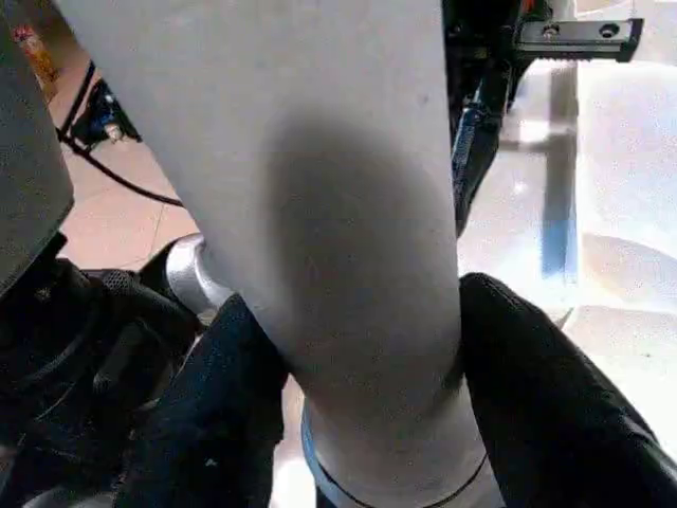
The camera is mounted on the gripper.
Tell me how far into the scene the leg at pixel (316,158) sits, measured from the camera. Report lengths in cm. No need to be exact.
Roughly 6 cm from the viewpoint.
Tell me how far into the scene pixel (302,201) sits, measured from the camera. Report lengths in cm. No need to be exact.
Roughly 6 cm from the viewpoint.
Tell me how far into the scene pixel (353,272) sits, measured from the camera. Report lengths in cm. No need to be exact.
Roughly 7 cm from the viewpoint.
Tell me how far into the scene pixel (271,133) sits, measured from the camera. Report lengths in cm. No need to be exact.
Roughly 5 cm from the viewpoint.
